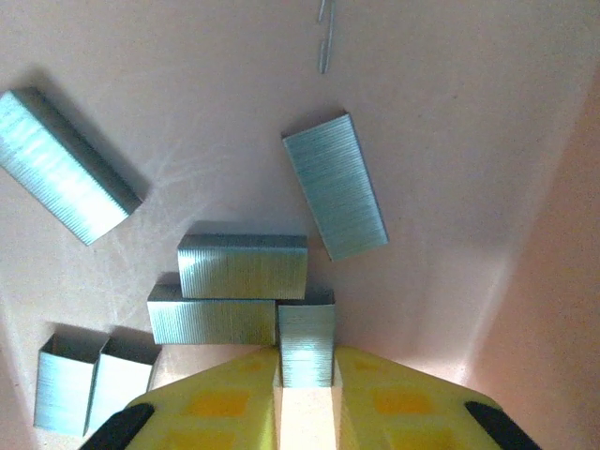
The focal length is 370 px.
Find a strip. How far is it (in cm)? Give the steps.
Location: (44, 154)
Opposite edges: (28, 191), (83, 138)
Apparent size = √((83 - 28)² + (191 - 138)²) = 76 px
Actual size ≈ 1.3 cm
Depth = focal length × actual size / apparent size = 370 × 1.3 / 76 = 6.3 cm
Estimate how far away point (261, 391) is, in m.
0.067
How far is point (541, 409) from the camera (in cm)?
7.5
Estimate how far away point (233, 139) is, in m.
0.067
